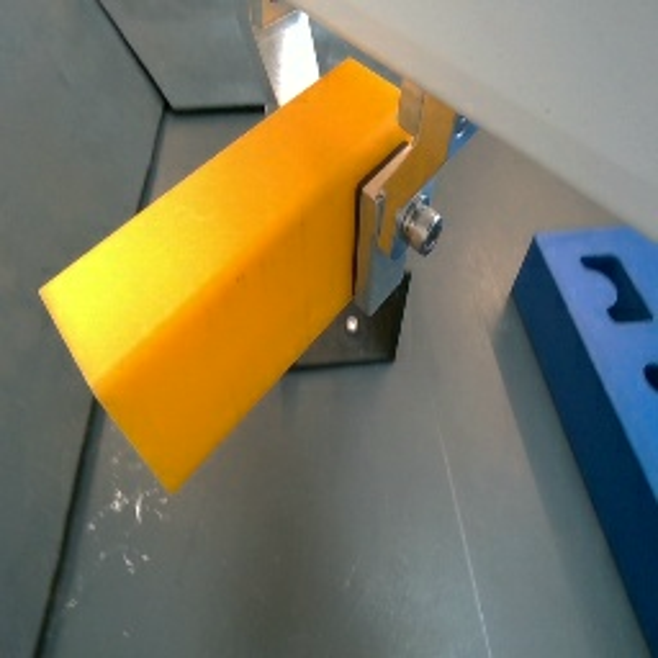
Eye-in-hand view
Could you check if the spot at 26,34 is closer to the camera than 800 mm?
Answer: yes
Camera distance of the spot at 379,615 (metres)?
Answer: 0.231 m
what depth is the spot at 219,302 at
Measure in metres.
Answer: 0.106 m
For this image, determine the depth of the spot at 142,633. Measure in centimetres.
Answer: 22.6 cm
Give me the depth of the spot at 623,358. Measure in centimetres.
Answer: 25.8 cm
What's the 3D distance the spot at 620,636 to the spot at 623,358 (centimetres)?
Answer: 12.4 cm
